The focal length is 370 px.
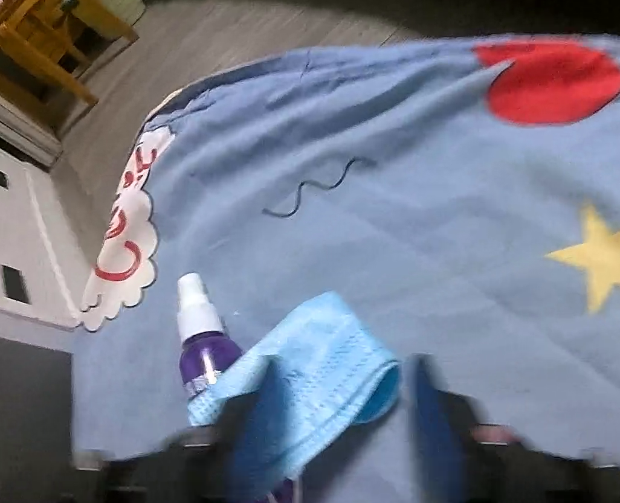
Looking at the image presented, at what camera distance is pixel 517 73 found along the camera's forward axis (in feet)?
0.508

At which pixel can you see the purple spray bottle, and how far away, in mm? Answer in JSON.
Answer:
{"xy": [200, 335], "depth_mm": 162}

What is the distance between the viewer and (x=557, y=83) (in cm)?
14.8

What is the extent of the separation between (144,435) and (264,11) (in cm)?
83.6

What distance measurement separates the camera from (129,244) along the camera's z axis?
21.9 centimetres

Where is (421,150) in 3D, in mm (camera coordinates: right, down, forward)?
(54, -50, 172)

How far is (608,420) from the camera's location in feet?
0.332

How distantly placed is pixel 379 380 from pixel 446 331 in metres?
0.042

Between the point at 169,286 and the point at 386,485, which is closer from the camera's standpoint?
the point at 386,485

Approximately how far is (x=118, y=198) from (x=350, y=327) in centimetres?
21.7

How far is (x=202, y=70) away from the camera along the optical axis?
0.703m

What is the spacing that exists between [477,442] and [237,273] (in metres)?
0.145

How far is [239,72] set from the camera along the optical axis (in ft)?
0.752

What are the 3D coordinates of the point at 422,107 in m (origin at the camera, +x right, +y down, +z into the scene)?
(0.055, -0.074, 0.173)

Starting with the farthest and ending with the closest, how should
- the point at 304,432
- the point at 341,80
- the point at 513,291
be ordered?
the point at 341,80, the point at 513,291, the point at 304,432

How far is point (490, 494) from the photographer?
0.057 meters

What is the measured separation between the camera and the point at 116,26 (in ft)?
3.064

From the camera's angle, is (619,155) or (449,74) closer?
(619,155)
